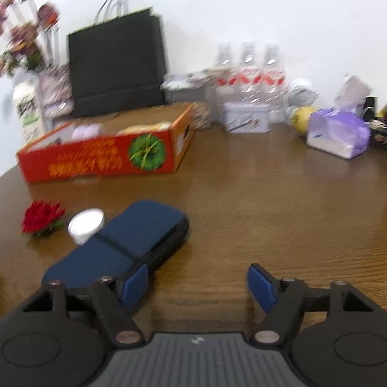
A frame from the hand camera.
### Find the real distance, not the image one, between the navy pouch at [121, 246] and the tissue pack at [337, 135]. No need to be exact.
41cm

### How long would a straight line from point [183, 305] to point [140, 289] be? No need to be exact.
6cm

### distance camera the tissue pack at [337, 135]
No need to be exact.
37cm

### Is the navy pouch at [121, 246] less than 10cm away from where the picture was taken?
nope

### Between point [143, 34] and point [337, 294], how far is it? No need to be exact.
58cm

